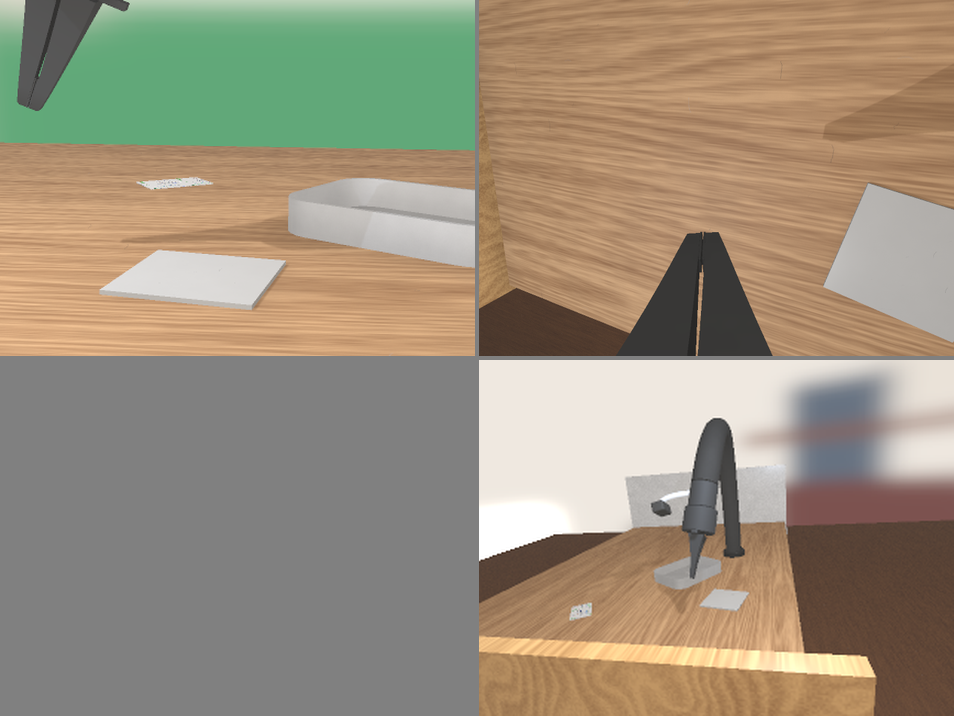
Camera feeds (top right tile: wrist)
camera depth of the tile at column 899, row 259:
24 centimetres
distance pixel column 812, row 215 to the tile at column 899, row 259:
8 centimetres
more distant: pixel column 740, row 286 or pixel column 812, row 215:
Pixel column 812, row 215
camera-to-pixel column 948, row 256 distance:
22 centimetres
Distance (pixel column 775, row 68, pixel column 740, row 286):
20 centimetres
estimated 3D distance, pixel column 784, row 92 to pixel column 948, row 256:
19 centimetres
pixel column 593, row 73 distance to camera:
32 centimetres
